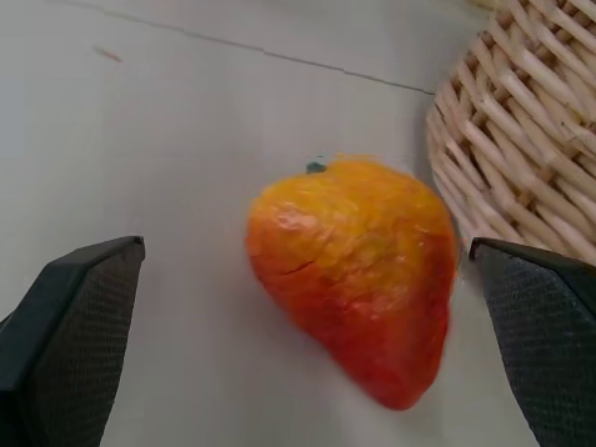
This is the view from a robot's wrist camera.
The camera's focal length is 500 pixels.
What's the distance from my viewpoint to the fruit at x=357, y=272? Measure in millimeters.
About 128 mm.
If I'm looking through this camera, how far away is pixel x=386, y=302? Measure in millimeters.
About 130 mm.
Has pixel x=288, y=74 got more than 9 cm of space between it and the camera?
Yes.
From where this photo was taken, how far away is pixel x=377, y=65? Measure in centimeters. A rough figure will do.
About 25 cm.
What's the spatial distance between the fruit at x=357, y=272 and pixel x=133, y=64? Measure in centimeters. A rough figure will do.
About 13 cm.
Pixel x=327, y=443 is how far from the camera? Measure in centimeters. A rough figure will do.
About 13 cm.
